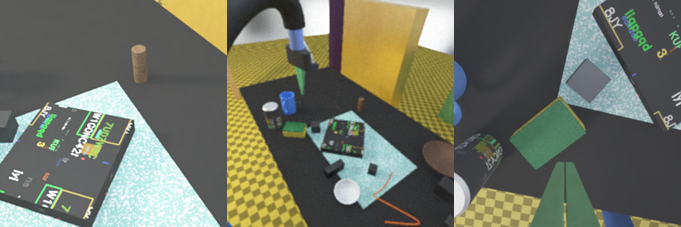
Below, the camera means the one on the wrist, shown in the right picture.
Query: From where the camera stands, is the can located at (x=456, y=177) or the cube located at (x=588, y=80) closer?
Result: The can
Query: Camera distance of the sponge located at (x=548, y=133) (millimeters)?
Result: 281 mm
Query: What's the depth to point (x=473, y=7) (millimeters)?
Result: 278 mm
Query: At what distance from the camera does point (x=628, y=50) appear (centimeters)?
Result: 26.3 cm
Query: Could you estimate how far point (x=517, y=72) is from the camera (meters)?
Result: 0.300 m
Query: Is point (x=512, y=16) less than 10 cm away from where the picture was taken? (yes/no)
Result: No
